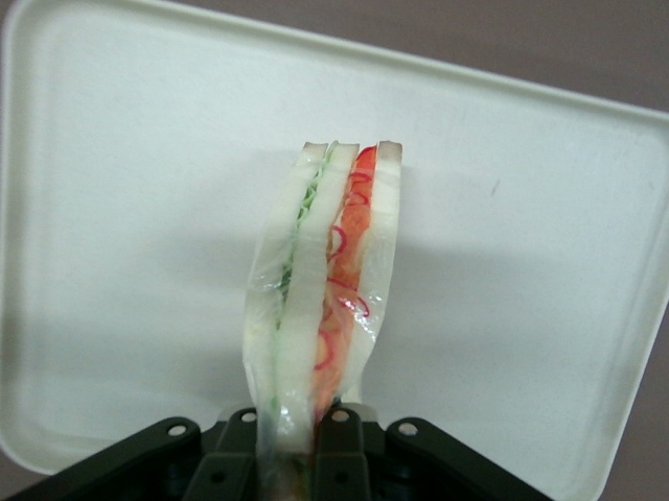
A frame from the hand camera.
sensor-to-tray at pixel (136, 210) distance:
0.22 m
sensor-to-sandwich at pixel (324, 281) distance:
0.14 m
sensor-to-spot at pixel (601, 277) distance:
0.24 m
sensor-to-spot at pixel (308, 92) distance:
0.21 m
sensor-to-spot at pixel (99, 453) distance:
0.10 m
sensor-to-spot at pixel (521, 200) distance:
0.23 m
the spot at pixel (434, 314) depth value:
0.24 m
